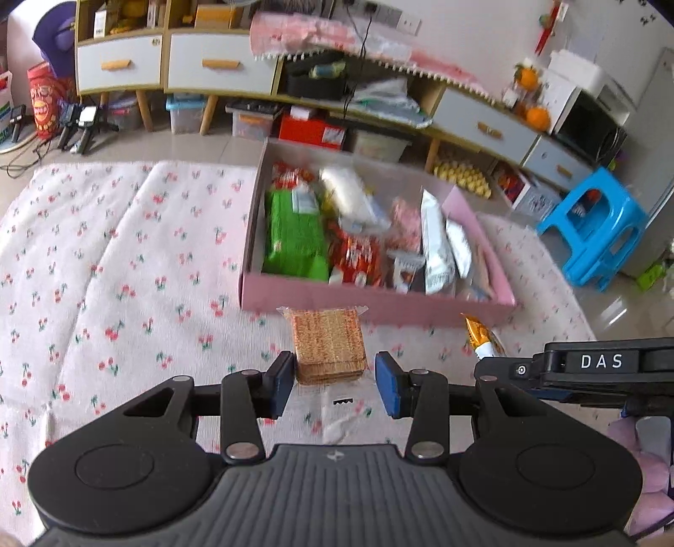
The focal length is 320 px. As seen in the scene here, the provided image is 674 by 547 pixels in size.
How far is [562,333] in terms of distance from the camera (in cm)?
32.0

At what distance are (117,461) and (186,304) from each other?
188 mm

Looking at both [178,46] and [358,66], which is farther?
[358,66]

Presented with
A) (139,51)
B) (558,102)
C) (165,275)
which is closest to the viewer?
(165,275)

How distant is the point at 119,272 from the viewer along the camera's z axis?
219 millimetres

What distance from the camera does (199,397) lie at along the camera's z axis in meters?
0.088

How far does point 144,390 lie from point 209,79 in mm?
984

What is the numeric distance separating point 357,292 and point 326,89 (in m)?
0.878

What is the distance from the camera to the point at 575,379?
0.323 feet

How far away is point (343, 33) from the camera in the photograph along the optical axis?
742 mm

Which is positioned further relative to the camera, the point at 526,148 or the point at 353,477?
the point at 526,148

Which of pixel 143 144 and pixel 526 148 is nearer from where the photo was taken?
pixel 143 144

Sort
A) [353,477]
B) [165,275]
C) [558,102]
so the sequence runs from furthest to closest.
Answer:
[558,102] → [165,275] → [353,477]

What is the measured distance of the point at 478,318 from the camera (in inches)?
10.73

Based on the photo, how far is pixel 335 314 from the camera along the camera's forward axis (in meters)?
0.154

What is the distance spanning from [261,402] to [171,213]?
249 mm

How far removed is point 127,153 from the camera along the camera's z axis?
2.698ft

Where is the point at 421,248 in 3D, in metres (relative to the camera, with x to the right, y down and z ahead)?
(0.086, -0.038, 0.302)

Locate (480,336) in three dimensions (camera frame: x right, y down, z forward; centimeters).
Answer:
(9.7, 3.4, 19.2)

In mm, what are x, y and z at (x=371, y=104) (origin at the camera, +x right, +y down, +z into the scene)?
(123, -593, 899)

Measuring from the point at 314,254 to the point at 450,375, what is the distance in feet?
0.500

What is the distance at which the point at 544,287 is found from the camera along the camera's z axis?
36.5cm

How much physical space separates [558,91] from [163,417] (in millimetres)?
1458
